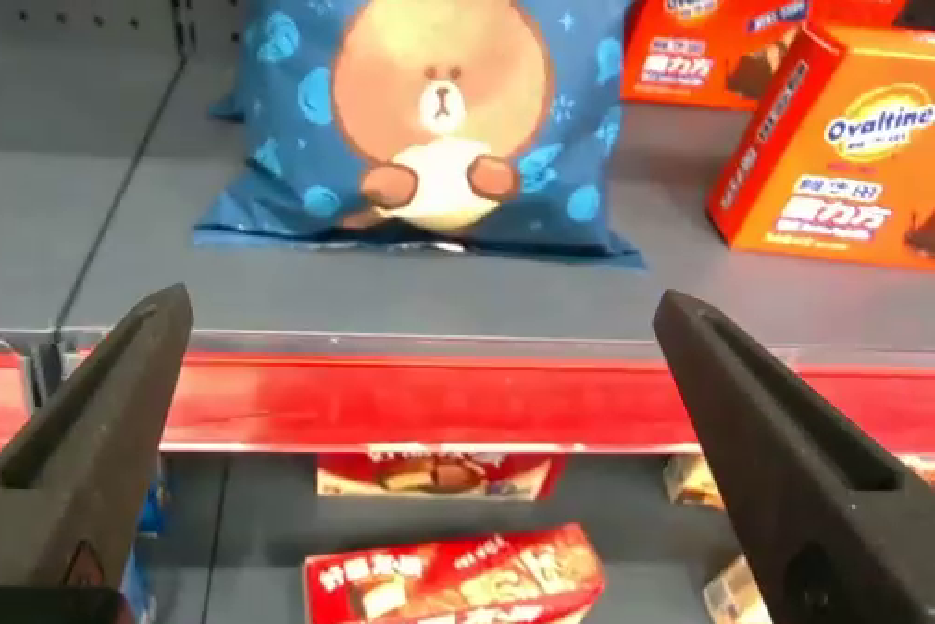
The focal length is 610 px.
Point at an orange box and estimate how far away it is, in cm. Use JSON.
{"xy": [850, 178], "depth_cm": 28.2}
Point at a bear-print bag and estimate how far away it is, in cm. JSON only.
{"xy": [426, 104], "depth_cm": 23.8}
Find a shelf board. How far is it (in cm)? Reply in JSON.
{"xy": [665, 545], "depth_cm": 64.0}
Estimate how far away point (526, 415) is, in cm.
25.3
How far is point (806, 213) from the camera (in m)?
0.29
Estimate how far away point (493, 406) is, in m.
0.25
